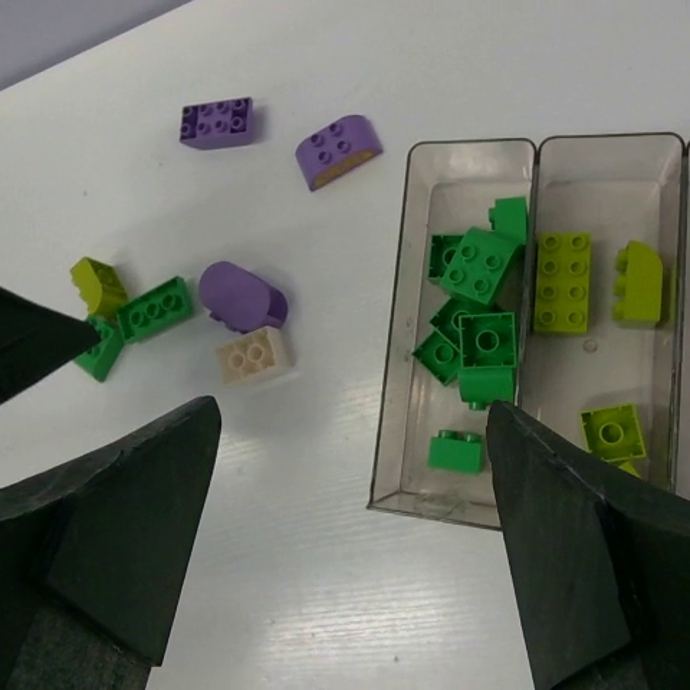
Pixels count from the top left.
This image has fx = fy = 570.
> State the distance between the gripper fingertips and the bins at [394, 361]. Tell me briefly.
The bins at [394, 361] lies roughly 20.1 centimeters from the fingertips.
